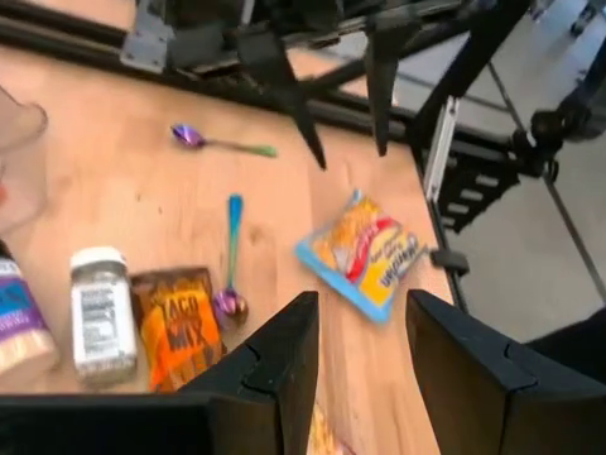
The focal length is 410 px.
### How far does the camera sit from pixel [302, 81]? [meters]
0.573 m

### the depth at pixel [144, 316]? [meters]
0.369 m

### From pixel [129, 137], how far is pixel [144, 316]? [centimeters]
22.9 cm

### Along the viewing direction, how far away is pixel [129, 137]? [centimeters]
48.8 cm

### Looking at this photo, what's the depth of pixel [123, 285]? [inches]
13.6 in

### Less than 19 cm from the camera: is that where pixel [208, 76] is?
No

